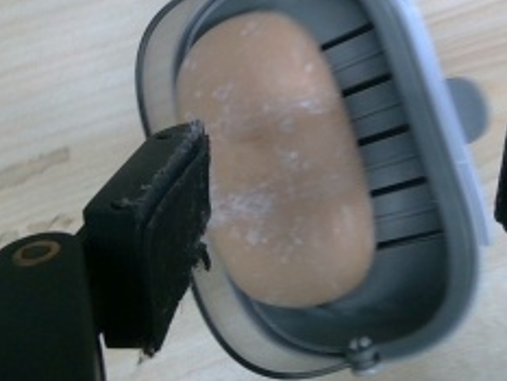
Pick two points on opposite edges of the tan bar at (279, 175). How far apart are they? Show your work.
Real size: about 9.5 cm
Edges: (242, 16), (310, 305)
Apparent size = sqrt((310 - 242)^2 + (305 - 16)^2) = 297 px
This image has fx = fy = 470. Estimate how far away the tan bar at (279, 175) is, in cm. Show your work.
Distance from the camera = focal length * real size / apparent size = 470 * 9.5 / 297 = 15.0 cm
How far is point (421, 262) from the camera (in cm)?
14.8
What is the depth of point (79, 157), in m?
0.195
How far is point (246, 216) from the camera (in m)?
0.149
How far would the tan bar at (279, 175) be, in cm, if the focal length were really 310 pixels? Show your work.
Distance from the camera = focal length * real size / apparent size = 310 * 9.5 / 297 = 9.9 cm
